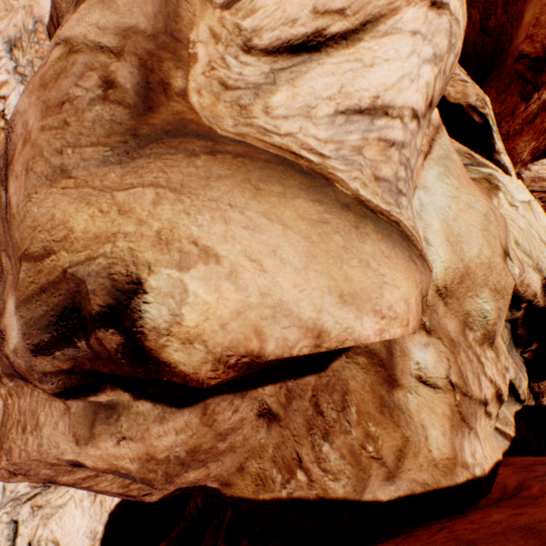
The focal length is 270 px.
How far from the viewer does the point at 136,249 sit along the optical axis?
305cm

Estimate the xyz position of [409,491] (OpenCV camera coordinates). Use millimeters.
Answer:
(2329, 3745, 4672)

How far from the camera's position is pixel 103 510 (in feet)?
47.0

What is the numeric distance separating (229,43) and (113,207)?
3895 mm

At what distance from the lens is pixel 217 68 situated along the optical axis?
188 inches

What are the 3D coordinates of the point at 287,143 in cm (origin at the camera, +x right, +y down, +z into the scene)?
(21, -192, 406)

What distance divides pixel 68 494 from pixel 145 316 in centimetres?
1768

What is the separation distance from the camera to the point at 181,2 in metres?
4.94

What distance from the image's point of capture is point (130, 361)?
319cm

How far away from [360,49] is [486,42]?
13129 mm

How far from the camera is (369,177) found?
378 cm

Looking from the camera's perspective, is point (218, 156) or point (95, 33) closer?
point (218, 156)

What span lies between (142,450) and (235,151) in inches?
218

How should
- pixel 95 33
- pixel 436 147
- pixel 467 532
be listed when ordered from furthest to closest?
pixel 436 147 → pixel 95 33 → pixel 467 532

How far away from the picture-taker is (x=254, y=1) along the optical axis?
16.8 ft

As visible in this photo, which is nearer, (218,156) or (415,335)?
(218,156)

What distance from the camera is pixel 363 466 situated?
4.58 metres

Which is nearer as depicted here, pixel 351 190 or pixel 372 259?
pixel 372 259

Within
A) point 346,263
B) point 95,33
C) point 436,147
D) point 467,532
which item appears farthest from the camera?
point 436,147

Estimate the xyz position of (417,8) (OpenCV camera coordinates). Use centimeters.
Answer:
(212, -386, 399)

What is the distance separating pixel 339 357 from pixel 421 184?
369cm

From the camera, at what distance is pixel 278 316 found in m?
2.95

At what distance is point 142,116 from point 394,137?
158 inches
